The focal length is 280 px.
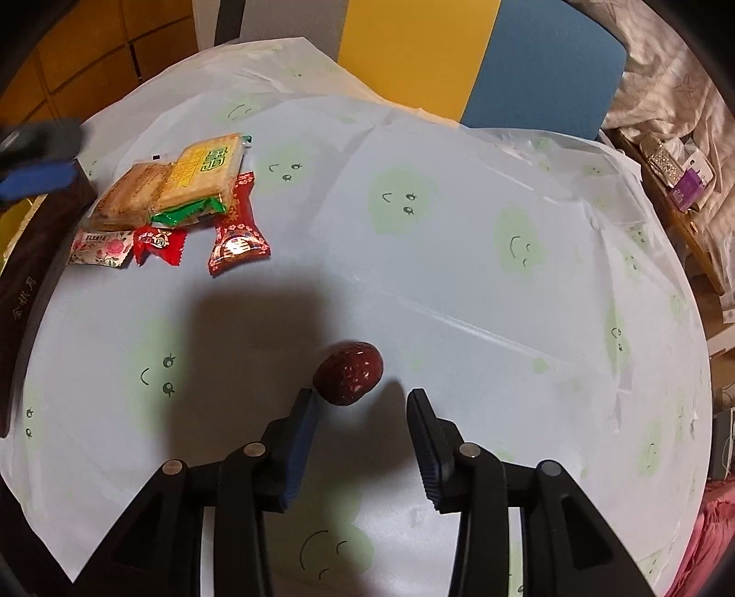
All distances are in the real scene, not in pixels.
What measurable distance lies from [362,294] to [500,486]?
11.9cm

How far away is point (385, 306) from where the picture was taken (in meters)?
0.155

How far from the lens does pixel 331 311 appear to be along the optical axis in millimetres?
150

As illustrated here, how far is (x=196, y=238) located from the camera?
6.24 inches

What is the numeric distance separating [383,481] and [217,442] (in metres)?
0.082

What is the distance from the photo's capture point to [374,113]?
0.768ft

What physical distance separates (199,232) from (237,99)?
0.203 m

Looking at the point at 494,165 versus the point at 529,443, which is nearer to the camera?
the point at 529,443

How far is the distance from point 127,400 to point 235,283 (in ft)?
0.316

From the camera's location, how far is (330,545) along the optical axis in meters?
0.103

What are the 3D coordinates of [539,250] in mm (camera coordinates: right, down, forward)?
(142, -56, 188)

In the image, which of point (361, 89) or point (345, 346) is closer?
point (345, 346)

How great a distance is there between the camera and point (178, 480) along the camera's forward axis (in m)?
0.059

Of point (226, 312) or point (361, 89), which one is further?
point (361, 89)

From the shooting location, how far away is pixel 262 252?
0.148 metres

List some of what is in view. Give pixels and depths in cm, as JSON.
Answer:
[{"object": "pale tablecloth", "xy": [460, 230], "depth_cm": 18.4}, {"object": "date", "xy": [348, 373], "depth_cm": 12.2}]

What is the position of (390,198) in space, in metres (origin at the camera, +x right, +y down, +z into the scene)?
(0.021, -0.088, 0.188)

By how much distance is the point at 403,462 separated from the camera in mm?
124
